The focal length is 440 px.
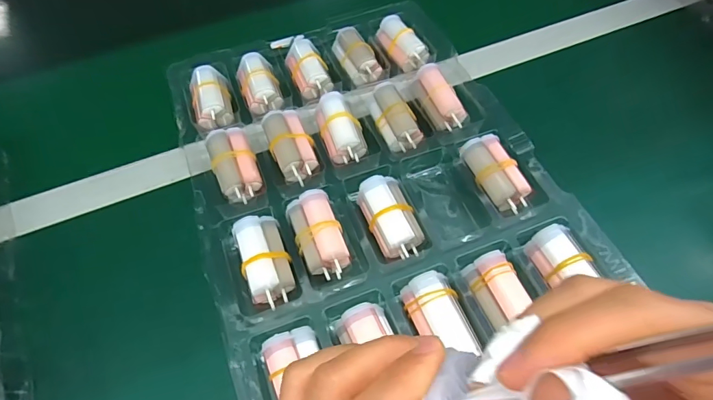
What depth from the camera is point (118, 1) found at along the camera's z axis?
173.7 centimetres

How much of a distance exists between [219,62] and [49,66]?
188.6cm

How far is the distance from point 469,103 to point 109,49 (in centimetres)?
194.5

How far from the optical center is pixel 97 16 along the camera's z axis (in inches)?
69.45

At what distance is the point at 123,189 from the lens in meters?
0.448

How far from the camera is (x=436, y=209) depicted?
371 mm

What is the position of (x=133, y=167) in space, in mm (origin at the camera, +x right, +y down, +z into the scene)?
(-243, -36, 475)

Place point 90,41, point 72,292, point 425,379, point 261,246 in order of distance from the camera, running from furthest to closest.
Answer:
point 90,41 > point 72,292 > point 261,246 > point 425,379

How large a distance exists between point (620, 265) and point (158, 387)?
1.205ft

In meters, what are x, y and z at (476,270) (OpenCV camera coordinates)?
(0.087, 0.051, 0.316)

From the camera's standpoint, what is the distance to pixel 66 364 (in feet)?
1.066

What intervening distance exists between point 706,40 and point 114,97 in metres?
2.141

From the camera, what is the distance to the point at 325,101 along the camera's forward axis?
406 mm

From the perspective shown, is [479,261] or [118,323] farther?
[118,323]

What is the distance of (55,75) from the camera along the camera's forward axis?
1.880 m

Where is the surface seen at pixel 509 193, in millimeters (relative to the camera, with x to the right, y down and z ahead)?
(123, -5, 349)

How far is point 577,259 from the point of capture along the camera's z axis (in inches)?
12.22

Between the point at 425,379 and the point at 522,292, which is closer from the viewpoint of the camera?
the point at 425,379

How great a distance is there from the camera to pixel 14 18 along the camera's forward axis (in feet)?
5.703

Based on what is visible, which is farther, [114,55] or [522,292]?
[114,55]

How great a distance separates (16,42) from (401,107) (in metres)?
2.042

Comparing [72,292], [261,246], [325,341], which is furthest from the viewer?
[72,292]

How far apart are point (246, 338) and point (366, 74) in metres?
0.278
